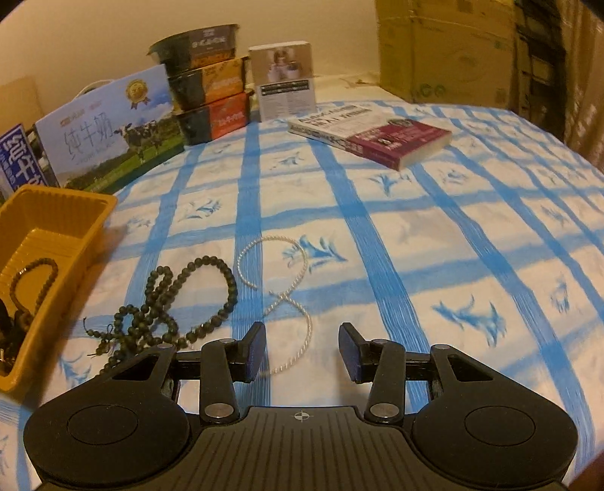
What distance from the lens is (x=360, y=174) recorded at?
364 mm

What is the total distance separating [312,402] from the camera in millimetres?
162

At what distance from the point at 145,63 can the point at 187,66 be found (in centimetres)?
77.8

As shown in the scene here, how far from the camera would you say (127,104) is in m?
0.383

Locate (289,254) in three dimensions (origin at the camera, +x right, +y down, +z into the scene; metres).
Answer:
(-0.011, -0.006, 0.266)

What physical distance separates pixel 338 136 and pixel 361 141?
4.4cm

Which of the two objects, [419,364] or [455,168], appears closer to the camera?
[419,364]

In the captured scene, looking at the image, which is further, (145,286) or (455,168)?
(455,168)

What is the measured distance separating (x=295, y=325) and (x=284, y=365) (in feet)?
0.113

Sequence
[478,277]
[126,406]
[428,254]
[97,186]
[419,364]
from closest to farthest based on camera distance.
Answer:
[126,406], [419,364], [478,277], [428,254], [97,186]

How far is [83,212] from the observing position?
29.7 centimetres

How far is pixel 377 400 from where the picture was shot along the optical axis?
0.061 meters

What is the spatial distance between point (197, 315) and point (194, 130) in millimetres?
466

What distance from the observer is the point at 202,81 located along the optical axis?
46.6 cm

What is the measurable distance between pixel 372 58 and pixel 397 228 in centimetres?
113.7

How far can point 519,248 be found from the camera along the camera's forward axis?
236mm

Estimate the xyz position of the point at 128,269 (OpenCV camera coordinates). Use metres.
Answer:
(-0.195, 0.009, 0.275)

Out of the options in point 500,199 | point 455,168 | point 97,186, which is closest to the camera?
point 500,199

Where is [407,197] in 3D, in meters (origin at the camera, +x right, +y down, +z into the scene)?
(0.128, -0.076, 0.316)

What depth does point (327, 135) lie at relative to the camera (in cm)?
44.8

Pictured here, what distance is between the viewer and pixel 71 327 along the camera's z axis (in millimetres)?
219

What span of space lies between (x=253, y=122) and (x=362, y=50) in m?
0.785
